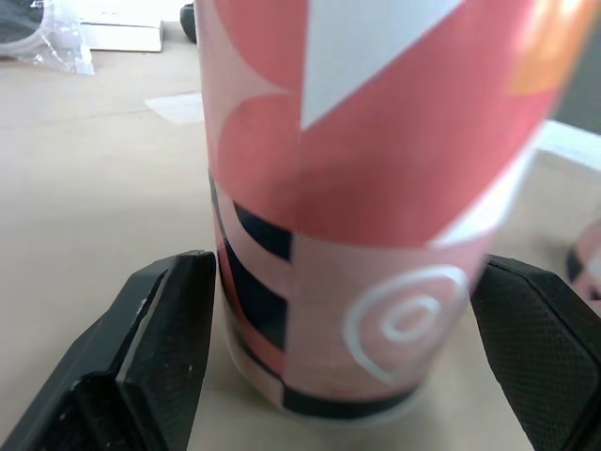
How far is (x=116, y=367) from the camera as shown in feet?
0.183

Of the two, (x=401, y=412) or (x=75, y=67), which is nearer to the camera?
(x=401, y=412)

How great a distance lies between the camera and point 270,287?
0.221 ft

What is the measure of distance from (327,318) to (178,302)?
29mm

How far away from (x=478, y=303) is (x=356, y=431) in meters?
0.042

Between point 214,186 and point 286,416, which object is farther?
point 286,416

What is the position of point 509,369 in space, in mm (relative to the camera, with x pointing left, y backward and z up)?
(-45, -78, -31)

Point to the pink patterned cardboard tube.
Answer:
[357, 140]

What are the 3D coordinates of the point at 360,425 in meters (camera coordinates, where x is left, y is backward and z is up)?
(-0.014, -0.086, -0.047)

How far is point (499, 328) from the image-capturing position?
0.082 m

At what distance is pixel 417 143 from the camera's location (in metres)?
0.051

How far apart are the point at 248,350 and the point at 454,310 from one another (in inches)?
1.75

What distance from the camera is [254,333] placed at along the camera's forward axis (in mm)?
77

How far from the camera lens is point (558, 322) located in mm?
66

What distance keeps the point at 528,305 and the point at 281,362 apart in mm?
52

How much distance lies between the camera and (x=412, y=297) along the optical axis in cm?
6.4

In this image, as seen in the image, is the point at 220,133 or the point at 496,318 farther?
the point at 496,318

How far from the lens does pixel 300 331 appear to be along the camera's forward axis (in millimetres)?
70
